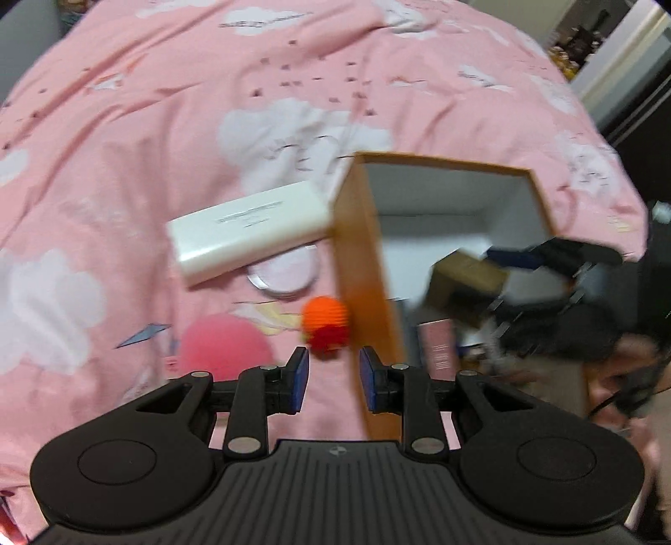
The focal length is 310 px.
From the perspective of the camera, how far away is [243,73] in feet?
1.033

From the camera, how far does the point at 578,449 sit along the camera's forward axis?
0.043m

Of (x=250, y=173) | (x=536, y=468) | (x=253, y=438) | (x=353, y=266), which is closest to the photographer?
(x=536, y=468)

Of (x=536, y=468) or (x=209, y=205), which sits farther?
(x=209, y=205)

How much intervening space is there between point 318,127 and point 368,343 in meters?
0.268

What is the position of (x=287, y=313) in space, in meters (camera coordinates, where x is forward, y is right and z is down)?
(0.302, -0.047, 0.034)

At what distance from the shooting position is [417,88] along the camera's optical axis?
1.355 ft

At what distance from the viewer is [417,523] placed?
36 millimetres

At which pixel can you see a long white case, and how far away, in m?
[249, 231], 0.282 m

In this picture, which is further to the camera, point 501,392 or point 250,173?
point 250,173

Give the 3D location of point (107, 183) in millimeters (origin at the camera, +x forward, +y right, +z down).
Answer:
(207, -196, -82)

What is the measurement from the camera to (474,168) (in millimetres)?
278

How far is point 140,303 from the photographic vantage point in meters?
0.216

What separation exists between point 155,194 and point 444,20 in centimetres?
100.6

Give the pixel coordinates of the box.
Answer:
(364, 293)

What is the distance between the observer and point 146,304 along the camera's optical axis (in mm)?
222

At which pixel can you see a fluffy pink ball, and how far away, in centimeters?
[224,348], 20.9 centimeters

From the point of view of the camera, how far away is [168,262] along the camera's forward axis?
0.264 m

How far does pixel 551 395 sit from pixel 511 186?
0.803ft

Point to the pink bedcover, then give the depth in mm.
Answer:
(168, 104), 270 mm

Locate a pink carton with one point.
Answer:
(438, 348)

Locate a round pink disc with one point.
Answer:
(285, 272)

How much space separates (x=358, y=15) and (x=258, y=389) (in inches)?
27.26
